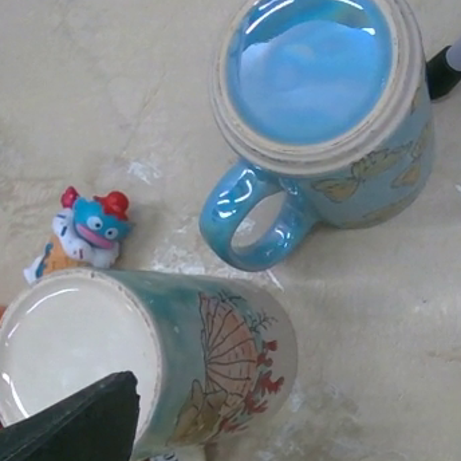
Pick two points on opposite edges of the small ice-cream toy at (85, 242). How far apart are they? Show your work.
Physical size ≈ 3.9 cm
Edge pixels: (52, 226), (116, 258)
Apparent size = √((116 - 52)² + (258 - 226)²) = 72 px
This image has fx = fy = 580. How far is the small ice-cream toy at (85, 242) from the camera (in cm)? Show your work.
Distance = focal length · physical size / apparent size = 580 · 3.9 / 72 = 31.4 cm
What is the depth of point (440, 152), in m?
0.315
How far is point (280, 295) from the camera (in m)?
0.335
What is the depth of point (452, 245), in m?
0.311
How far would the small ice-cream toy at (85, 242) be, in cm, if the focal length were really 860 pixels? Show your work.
Distance = focal length · physical size / apparent size = 860 · 3.9 / 72 = 46.6 cm
